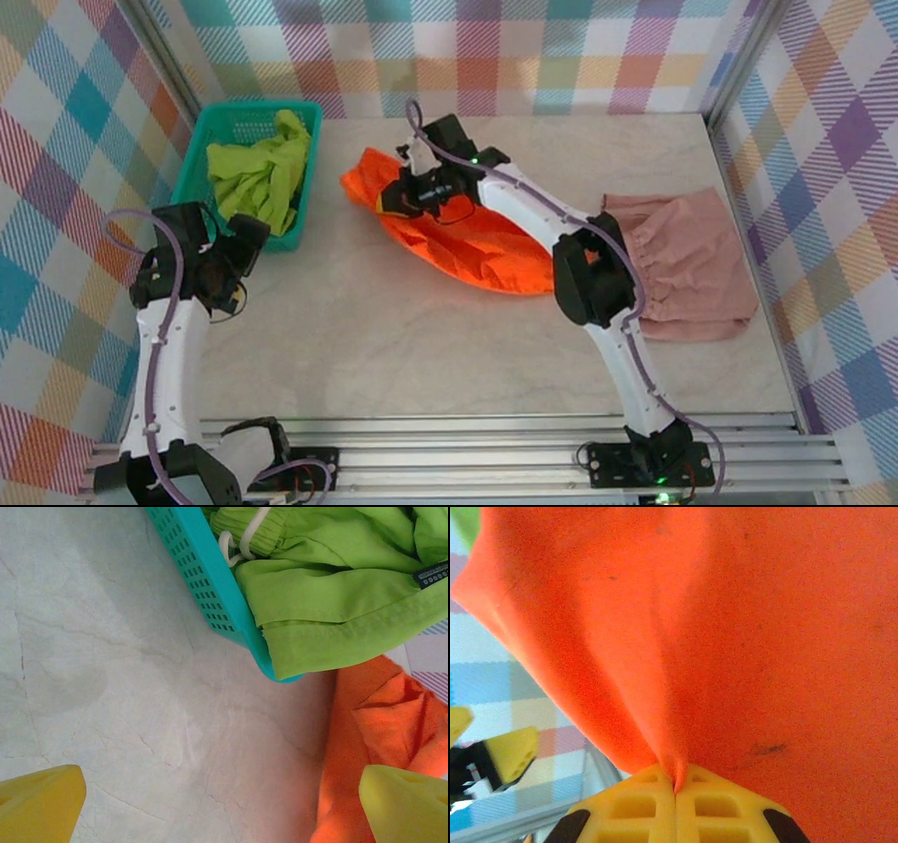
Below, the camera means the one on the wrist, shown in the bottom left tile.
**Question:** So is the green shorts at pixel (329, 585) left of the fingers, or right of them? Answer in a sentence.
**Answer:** To line up with the green shorts at pixel (329, 585), the gripper must shift right.

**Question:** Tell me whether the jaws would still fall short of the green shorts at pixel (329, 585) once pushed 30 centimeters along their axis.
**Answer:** nope

